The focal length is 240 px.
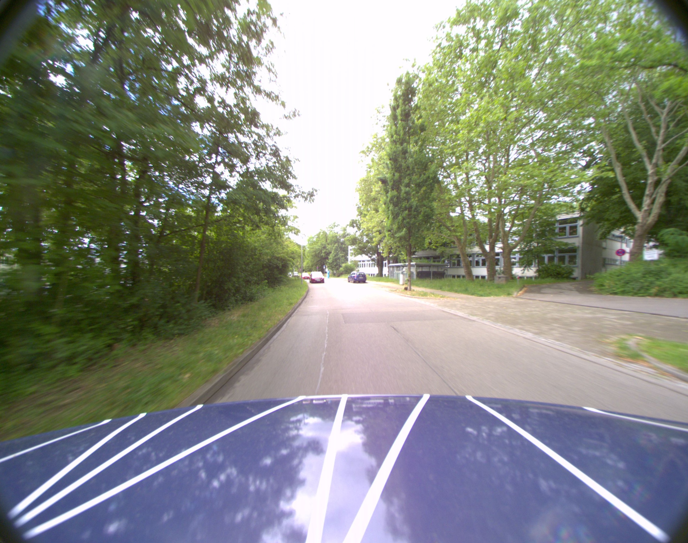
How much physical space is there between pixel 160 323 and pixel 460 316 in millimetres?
8834

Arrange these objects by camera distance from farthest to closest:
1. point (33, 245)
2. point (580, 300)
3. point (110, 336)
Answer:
point (580, 300) → point (110, 336) → point (33, 245)

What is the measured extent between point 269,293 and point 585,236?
129 feet

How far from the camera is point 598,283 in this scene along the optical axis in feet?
48.2

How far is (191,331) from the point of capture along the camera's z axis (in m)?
5.89

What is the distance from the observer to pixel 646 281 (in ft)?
39.1

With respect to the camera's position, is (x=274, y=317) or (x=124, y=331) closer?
(x=124, y=331)

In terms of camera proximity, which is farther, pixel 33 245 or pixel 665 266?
pixel 665 266

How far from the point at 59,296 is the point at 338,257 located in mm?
57070

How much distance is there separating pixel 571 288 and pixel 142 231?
24777 millimetres

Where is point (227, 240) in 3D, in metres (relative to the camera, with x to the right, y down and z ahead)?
(-4.65, -1.35, 9.55)

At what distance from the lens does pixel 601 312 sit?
8449mm

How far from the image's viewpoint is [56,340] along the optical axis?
11.8 feet

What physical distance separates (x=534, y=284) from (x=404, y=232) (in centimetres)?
1538

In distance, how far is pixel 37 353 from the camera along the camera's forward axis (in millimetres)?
3319

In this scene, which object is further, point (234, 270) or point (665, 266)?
point (665, 266)

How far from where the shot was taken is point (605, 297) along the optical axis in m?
12.5

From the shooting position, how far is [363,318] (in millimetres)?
8277

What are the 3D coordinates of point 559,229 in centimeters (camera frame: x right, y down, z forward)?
(2911, -605, 3282)

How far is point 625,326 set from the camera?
20.8 ft

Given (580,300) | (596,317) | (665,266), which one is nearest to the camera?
(596,317)

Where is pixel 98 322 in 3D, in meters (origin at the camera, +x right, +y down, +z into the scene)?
(-4.45, 0.88, 4.36)

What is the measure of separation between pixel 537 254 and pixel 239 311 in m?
35.3
